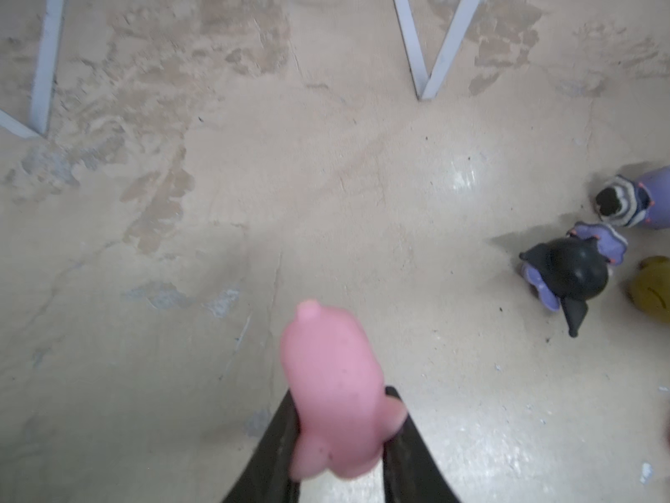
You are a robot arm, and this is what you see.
The photo places pixel [317, 91] at a depth of 21.6 cm.
Between pixel [235, 419] and the pink pig at [332, 378], the more distant from the lens is pixel [235, 419].
Measured in 3D, the distance from the pink pig at [332, 378] to pixel [97, 364] is 16.9 cm.
